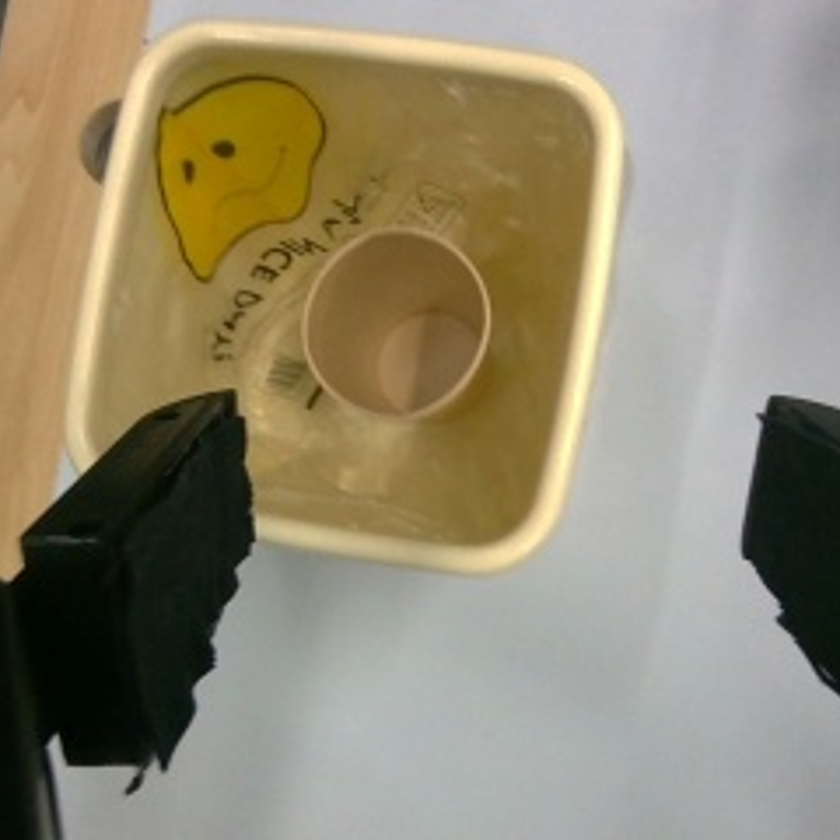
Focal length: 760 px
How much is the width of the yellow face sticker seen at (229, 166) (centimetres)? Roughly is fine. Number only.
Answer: 7
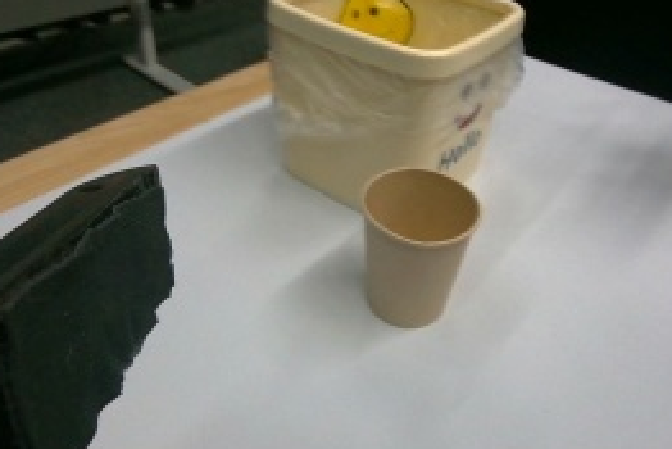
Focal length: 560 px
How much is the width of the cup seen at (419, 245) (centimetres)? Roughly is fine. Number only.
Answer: 6
